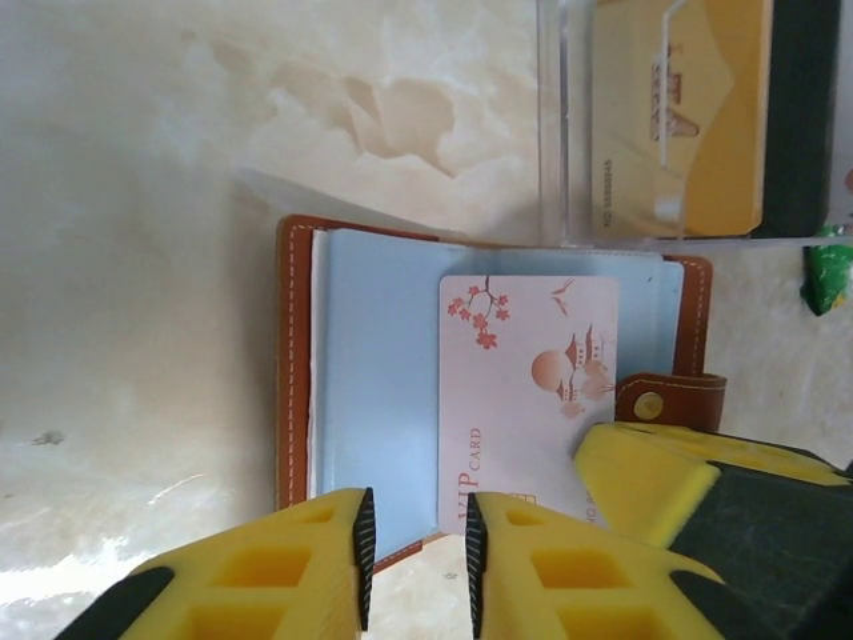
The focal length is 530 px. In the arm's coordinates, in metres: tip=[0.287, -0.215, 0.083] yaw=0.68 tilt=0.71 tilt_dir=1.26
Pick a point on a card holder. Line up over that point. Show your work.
Card holder: at (296, 362)
Where the gripper would land: (305, 442)
Error right in the image: about -0.002 m
Error up in the image: about 0.021 m
Image right, in the arm's axes = (cos(yaw), sin(yaw)) = (cos(0.68), sin(0.68)) = (0.778, 0.629)
Image up, in the arm's axes = (-sin(yaw), cos(yaw)) = (-0.629, 0.778)
Move = error right * image right + error up * image up = -0.002 * (0.778, 0.629) + 0.021 * (-0.629, 0.778) = (-0.015, 0.015) m
Target = tip + move = (0.287, -0.215) + (-0.015, 0.015) = (0.272, -0.200) m
Length of the move = sqrt((-0.015)^2 + 0.015^2) = 0.021 m
Lined up already (within 0.02 m)? 0.021 >= 0.02, so no
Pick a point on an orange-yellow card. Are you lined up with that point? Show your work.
Orange-yellow card: at (667, 134)
Where the gripper would land: (305, 442)
Error right in the image: about 0.134 m
Error up in the image: about 0.095 m
Image right, in the arm's axes = (cos(yaw), sin(yaw)) = (cos(0.68), sin(0.68)) = (0.778, 0.629)
Image up, in the arm's axes = (-sin(yaw), cos(yaw)) = (-0.629, 0.778)
Move = error right * image right + error up * image up = 0.134 * (0.778, 0.629) + 0.095 * (-0.629, 0.778) = (0.044, 0.158) m
Target = tip + move = (0.287, -0.215) + (0.044, 0.158) = (0.331, -0.057) m
Length of the move = sqrt(0.044^2 + 0.158^2) = 0.164 m
Lined up (within 0.02 m)? 0.164 >= 0.02, so no
